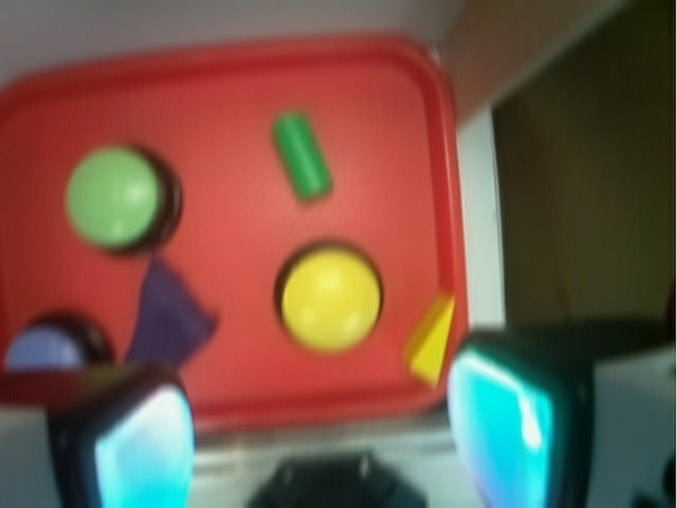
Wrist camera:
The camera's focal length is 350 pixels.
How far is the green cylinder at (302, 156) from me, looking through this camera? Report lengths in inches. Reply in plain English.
Somewhere near 9.9 inches.
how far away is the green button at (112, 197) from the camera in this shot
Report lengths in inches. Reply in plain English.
Its depth is about 9.6 inches.
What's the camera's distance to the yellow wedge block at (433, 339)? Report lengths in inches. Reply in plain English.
The yellow wedge block at (433, 339) sits about 10.4 inches away.
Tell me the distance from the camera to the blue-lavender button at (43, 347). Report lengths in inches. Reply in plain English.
It's about 10.0 inches away.
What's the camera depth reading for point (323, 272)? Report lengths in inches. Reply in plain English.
It's about 9.8 inches away.
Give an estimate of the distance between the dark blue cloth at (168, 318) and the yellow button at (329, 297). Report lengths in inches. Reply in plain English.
Approximately 5.0 inches.
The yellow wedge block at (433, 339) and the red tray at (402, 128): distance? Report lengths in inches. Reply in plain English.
Straight line: 6.7 inches.
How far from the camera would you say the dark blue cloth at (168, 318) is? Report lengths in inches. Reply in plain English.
Depth: 10.6 inches.
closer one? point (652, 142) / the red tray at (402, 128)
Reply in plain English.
The closer one is point (652, 142).
